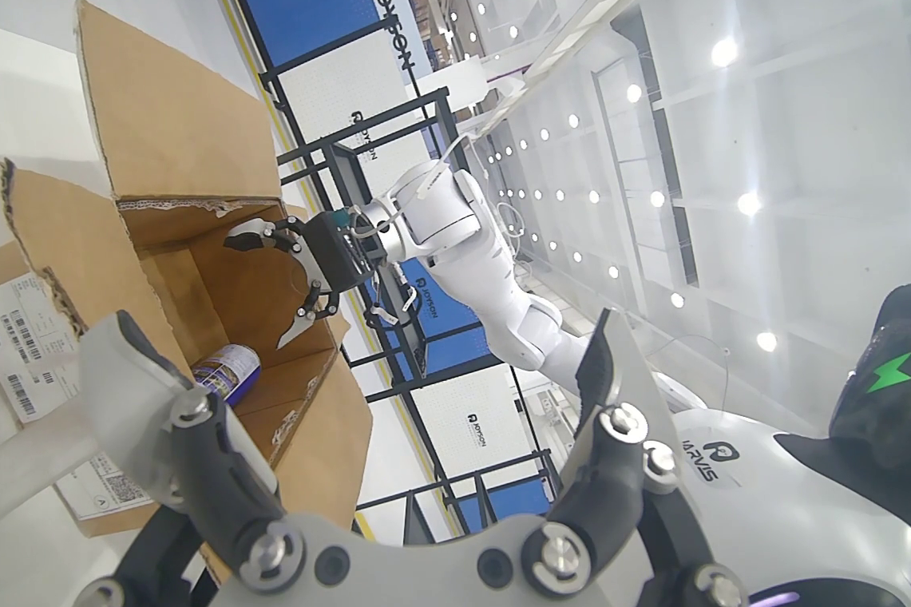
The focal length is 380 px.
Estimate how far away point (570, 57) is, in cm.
517.3
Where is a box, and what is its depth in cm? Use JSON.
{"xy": [328, 433], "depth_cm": 42.2}
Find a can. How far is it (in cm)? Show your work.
Position in the image: (227, 372)
Edge pixels: (212, 355), (250, 387)
Apparent span = sqrt((250 - 212)^2 + (387 - 355)^2) = 50 px
True span ≈ 5.9 cm
Depth = focal length * true span / apparent span = 380 * 5.9 / 50 = 44.8 cm
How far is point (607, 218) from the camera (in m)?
5.772
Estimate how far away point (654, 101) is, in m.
4.534
